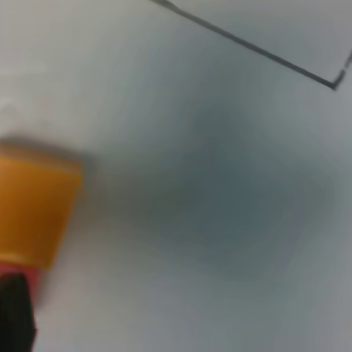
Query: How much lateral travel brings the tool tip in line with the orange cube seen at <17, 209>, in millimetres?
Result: Left by 61 millimetres.
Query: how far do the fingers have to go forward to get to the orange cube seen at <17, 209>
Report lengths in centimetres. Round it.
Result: 5 centimetres.
